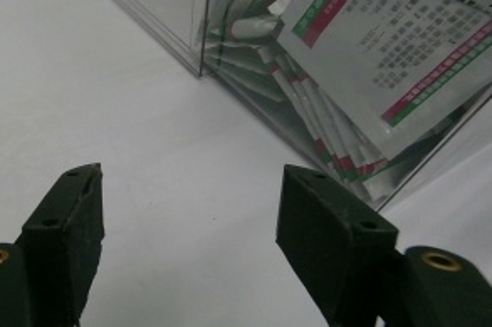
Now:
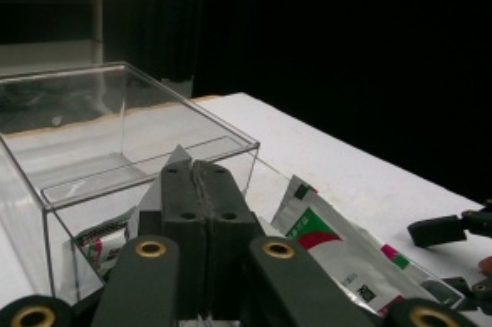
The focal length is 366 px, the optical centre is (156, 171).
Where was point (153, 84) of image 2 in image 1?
out of view
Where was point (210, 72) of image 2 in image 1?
out of view
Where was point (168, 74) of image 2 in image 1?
out of view
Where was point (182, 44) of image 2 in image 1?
out of view
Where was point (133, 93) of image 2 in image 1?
out of view
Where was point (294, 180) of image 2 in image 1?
out of view
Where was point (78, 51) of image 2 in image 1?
out of view
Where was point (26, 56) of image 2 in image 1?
out of view
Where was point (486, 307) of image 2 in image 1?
out of view
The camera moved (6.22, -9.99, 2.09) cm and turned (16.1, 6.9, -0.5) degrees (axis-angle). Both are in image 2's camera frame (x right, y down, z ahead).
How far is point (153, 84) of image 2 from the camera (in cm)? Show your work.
Match in image 1: out of view, so can't triangulate
Depth by eye ≈ 33.9 cm
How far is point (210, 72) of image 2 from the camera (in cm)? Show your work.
Match in image 1: out of view, so can't triangulate
Depth by eye ≈ 146.9 cm
